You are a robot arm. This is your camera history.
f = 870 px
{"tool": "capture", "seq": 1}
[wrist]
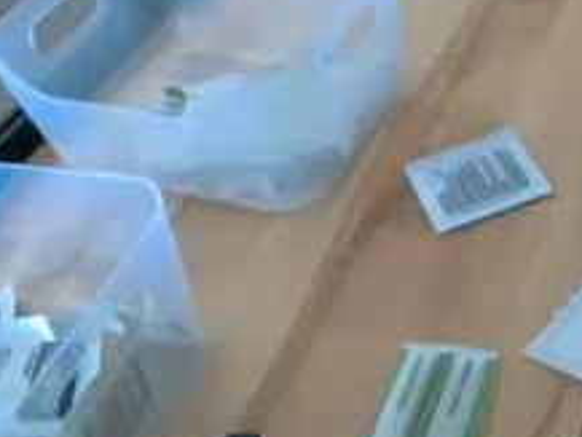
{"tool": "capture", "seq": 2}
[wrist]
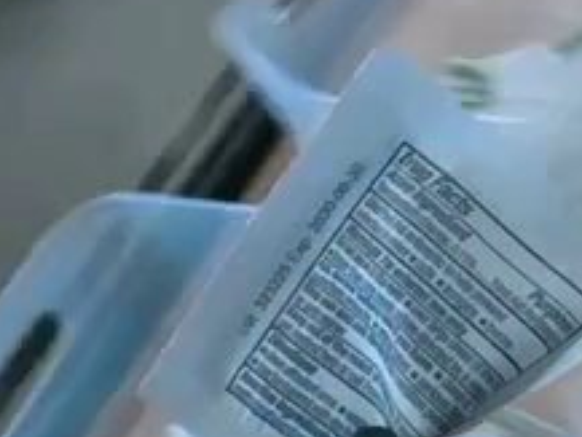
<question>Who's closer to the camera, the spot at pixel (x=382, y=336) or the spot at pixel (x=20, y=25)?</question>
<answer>I'd say the spot at pixel (x=382, y=336).</answer>
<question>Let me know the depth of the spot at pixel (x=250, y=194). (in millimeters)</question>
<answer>The spot at pixel (x=250, y=194) sits about 401 mm away.</answer>
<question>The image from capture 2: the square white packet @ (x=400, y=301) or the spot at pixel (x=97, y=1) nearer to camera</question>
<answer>The nearer one is the square white packet @ (x=400, y=301).</answer>
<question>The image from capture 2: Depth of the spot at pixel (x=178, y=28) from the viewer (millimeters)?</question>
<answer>I'd say 2357 mm.</answer>
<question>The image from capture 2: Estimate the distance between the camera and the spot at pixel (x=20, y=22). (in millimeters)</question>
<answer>The depth is 2731 mm.</answer>
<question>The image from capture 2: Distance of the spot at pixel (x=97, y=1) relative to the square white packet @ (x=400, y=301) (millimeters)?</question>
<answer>Looks like 2665 mm.</answer>
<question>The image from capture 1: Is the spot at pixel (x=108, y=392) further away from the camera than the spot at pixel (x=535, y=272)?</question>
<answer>no</answer>
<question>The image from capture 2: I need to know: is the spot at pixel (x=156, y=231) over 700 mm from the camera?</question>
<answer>no</answer>
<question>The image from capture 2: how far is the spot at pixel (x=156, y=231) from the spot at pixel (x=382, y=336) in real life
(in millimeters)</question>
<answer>~207 mm</answer>
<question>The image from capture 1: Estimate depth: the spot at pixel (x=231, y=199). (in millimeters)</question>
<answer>Estimated at 445 mm.</answer>
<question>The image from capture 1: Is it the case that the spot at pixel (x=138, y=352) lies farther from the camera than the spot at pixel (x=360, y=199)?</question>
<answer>no</answer>
